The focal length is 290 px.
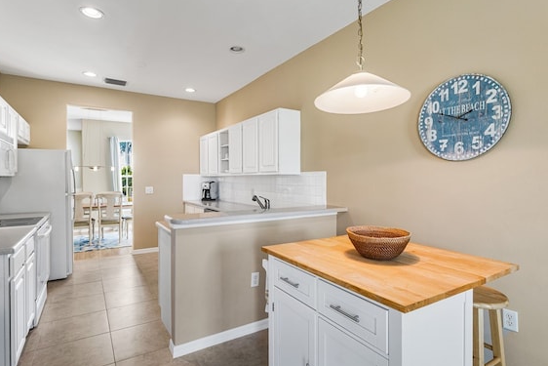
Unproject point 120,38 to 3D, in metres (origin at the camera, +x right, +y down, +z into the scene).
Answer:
(-1.56, -1.46, 2.91)

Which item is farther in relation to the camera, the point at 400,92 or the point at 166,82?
the point at 166,82

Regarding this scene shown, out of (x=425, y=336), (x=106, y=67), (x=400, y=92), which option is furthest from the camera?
(x=106, y=67)

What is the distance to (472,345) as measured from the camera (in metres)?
1.32

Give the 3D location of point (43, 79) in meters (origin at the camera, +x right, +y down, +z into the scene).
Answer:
(-3.29, -1.47, 4.07)

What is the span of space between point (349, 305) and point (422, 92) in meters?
1.74

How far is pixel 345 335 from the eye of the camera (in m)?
1.17

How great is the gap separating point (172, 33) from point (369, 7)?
1.84m

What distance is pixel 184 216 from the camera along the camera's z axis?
7.81 ft

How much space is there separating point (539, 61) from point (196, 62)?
3.21 meters

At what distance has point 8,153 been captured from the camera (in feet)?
9.49

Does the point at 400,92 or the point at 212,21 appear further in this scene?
the point at 212,21

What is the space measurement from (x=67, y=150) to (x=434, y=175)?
405 centimetres

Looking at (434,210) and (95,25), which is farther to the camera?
(95,25)

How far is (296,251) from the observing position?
5.25 feet

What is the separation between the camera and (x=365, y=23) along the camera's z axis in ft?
8.50

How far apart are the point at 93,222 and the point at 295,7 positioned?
17.8ft

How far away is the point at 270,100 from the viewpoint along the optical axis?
12.8 ft

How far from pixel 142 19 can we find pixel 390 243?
272cm

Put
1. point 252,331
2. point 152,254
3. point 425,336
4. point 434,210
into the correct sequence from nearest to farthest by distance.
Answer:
point 425,336 → point 434,210 → point 252,331 → point 152,254

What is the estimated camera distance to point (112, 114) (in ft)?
22.0

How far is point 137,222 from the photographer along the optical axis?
484cm

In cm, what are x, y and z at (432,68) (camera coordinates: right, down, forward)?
(114, -82, 212)
